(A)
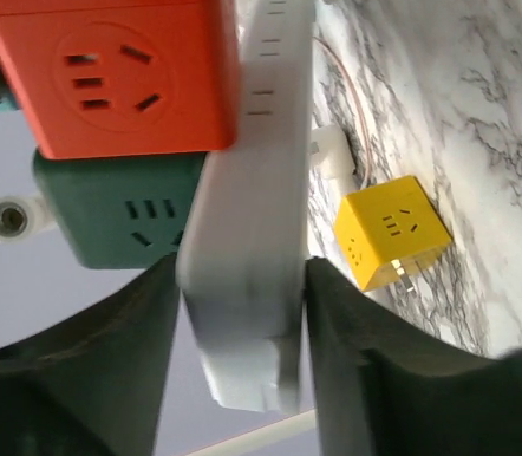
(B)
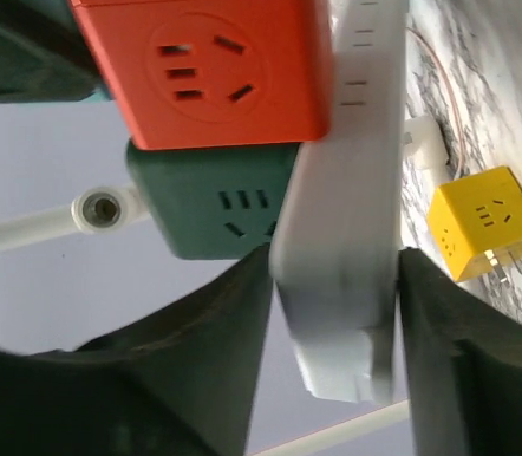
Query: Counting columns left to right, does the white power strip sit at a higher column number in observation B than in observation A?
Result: yes
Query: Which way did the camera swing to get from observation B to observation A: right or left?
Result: right
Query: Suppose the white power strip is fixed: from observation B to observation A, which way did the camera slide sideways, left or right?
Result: right
